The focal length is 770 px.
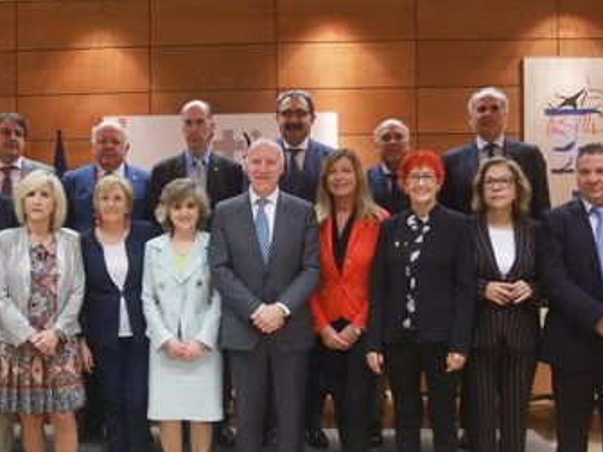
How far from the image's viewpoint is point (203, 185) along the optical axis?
4.41 metres

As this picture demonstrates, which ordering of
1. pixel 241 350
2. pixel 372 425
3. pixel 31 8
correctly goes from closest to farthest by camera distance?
pixel 241 350
pixel 372 425
pixel 31 8

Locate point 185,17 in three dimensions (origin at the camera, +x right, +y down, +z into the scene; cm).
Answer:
(-115, -207, 757)

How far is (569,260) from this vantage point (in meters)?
3.78

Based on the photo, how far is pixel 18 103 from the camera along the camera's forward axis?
7536mm

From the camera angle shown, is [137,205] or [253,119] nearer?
[137,205]

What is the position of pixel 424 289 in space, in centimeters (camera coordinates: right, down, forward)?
(55, 29, 361)

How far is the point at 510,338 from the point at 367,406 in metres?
0.74

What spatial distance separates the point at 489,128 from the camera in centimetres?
457

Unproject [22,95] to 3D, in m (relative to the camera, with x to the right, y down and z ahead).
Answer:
(-2.82, -1.32, 7.53)

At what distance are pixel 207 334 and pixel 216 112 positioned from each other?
4.24m

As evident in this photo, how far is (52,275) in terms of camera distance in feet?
11.9

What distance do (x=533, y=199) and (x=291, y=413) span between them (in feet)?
6.10

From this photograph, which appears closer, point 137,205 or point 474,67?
point 137,205

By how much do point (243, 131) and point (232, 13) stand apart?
1167 millimetres

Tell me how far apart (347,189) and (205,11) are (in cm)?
438

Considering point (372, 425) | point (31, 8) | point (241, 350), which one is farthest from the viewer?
point (31, 8)

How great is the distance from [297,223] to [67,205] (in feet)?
4.34

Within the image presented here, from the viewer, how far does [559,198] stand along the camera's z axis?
7940 mm

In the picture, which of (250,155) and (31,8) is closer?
(250,155)

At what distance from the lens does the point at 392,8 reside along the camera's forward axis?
303 inches

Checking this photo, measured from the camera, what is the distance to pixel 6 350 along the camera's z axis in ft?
11.8

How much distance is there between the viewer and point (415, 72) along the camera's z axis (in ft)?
25.4
